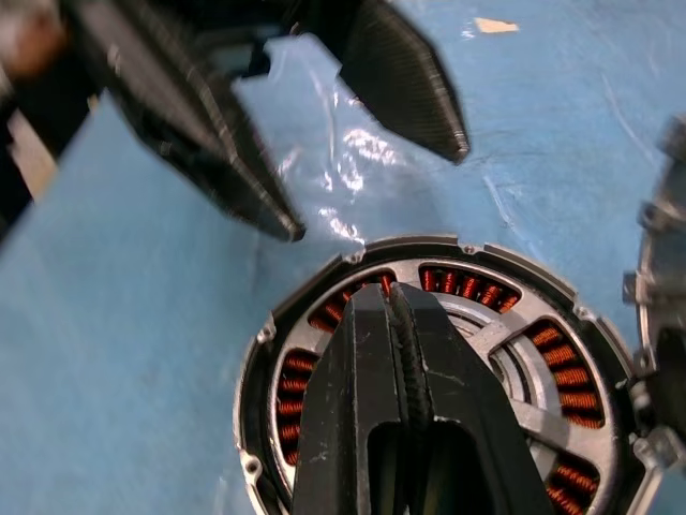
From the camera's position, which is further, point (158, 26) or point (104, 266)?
point (104, 266)

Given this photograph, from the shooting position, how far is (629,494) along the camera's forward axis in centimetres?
8.3

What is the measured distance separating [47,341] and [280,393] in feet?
0.32

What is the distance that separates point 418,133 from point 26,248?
17.5cm

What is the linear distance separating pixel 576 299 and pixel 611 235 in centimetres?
5.9

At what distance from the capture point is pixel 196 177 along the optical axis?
0.288ft

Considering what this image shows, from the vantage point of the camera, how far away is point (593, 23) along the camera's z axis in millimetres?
248

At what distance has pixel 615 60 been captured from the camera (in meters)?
0.22

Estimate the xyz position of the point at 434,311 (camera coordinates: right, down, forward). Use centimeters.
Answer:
(1.8, 1.0, 8.1)

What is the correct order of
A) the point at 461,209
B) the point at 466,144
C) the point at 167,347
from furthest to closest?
the point at 461,209
the point at 167,347
the point at 466,144

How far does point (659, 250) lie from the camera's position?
0.09 meters

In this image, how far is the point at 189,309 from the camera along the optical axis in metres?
0.15

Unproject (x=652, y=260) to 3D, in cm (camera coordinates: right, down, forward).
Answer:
(7.0, 0.0, 9.4)

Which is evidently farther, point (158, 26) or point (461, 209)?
point (461, 209)

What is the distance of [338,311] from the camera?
0.376 feet

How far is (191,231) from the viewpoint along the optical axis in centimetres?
17.6

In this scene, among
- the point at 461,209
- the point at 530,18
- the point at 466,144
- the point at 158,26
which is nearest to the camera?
the point at 158,26

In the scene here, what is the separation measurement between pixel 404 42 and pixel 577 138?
0.371 feet

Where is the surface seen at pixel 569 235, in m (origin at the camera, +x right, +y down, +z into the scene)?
(0.082, -0.009, 0.151)

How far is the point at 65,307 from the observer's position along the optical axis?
15.8 centimetres

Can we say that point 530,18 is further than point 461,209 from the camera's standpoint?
Yes

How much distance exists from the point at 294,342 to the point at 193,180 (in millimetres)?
46

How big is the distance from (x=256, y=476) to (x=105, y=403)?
6.5 cm
